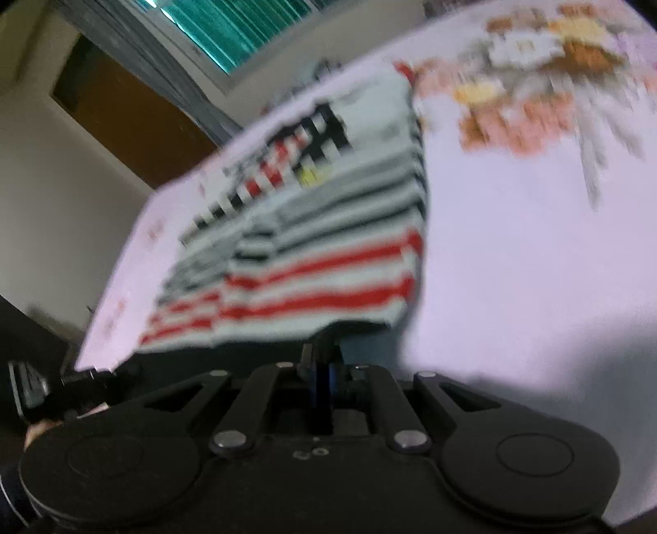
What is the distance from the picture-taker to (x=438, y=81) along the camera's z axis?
1.121 ft

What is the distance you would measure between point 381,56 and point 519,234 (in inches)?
24.12

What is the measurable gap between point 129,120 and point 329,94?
2364 millimetres

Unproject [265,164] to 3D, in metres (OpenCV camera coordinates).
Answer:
(-0.102, -0.202, 0.502)

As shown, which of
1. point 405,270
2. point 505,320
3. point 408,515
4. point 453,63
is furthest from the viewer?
point 453,63

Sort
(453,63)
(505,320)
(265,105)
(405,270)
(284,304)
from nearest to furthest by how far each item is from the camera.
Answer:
(505,320) → (405,270) → (284,304) → (453,63) → (265,105)

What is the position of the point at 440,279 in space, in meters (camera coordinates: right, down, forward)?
(0.075, 0.000, 0.187)

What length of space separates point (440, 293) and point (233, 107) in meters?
2.356

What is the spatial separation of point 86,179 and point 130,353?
8.548 ft

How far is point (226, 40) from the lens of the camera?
1611 mm

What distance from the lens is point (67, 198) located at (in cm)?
185.1

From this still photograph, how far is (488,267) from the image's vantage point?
169 mm

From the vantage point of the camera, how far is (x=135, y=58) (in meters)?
1.420

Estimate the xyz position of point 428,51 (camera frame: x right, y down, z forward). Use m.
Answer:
(0.197, -0.430, 0.429)

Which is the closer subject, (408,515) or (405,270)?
(408,515)

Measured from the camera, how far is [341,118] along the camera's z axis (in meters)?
0.429

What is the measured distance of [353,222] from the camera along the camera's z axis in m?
0.266

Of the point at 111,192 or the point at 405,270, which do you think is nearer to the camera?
the point at 405,270

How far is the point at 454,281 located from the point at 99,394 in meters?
0.395

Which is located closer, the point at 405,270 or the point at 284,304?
the point at 405,270

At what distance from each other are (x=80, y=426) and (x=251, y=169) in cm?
56.4

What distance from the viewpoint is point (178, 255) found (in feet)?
1.798

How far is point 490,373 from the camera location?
0.448ft
